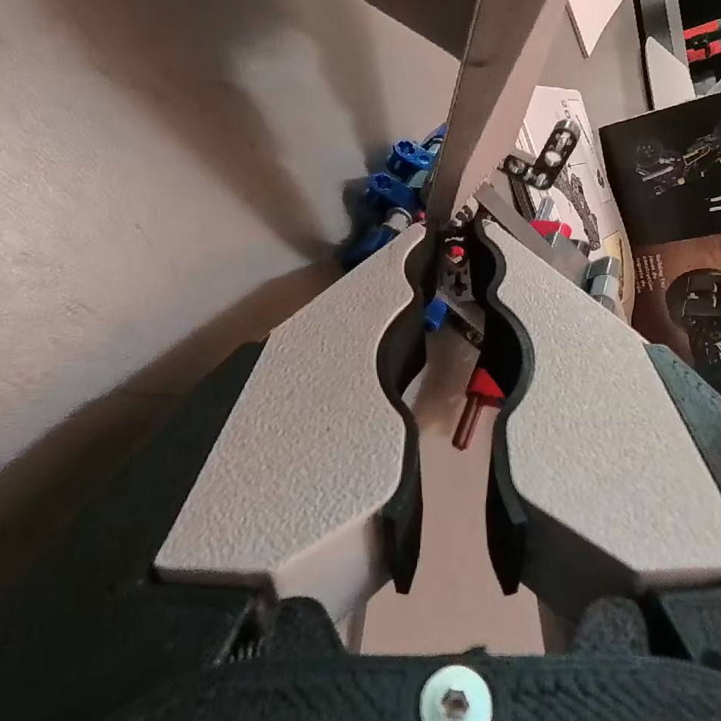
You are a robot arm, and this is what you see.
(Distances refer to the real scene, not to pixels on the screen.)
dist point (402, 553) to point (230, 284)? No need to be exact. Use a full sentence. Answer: Going straight from point (402, 553) to point (230, 284) covers 8 centimetres.
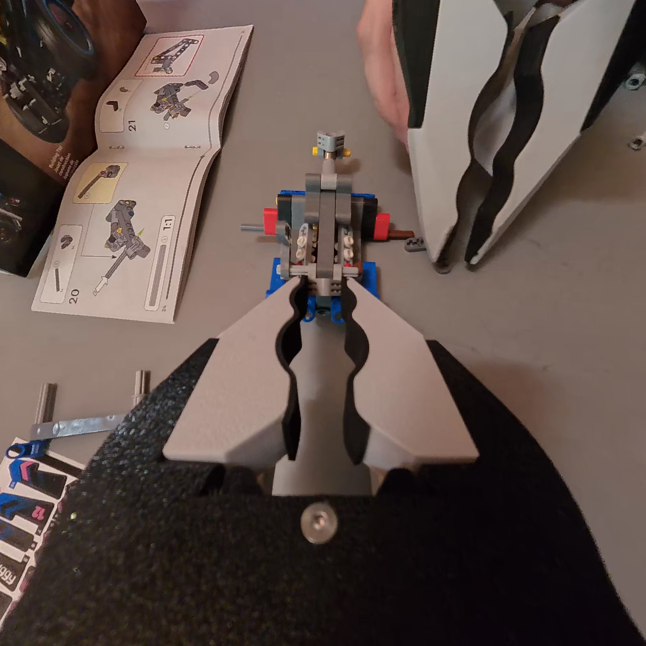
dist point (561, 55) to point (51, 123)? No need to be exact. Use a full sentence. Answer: Going straight from point (561, 55) to point (51, 123) covers 29 centimetres.
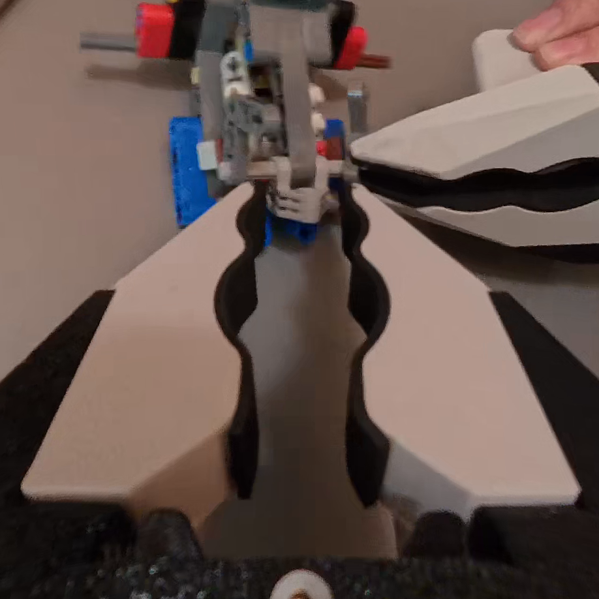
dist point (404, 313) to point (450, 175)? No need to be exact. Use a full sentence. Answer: Going straight from point (404, 313) to point (450, 175) covers 7 centimetres.
